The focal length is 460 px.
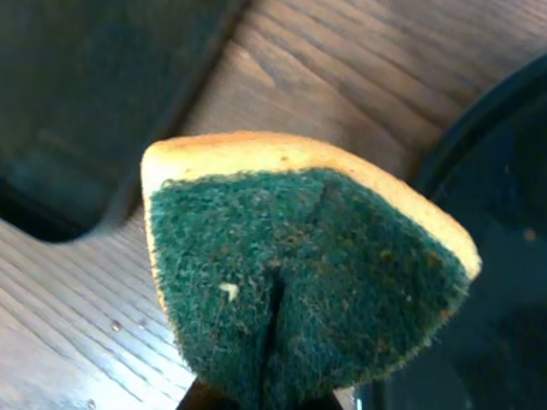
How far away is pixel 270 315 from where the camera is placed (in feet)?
0.222

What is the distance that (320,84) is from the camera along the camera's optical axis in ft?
0.817

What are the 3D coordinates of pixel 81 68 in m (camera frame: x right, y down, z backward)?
(-0.109, -0.077, -0.254)

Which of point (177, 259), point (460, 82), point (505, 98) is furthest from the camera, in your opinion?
point (460, 82)

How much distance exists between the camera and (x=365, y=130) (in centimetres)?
24.4

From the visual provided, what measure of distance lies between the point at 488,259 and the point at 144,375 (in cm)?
18.1

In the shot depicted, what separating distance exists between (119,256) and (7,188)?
2.92 inches

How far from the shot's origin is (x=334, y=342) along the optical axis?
2.65 inches

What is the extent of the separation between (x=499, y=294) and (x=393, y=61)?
0.431 ft

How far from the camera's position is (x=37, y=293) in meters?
0.239

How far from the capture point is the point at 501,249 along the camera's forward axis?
0.229m

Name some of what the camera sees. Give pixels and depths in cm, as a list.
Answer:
- yellow sponge (296, 280): 6.7 cm

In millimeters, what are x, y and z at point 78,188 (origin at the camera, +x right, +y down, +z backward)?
(-106, -9, -244)

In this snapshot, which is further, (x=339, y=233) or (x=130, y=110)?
(x=130, y=110)

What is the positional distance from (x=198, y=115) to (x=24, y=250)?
0.390ft

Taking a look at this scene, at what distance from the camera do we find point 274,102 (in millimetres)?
249

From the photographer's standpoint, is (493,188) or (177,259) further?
(493,188)

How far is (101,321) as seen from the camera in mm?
235
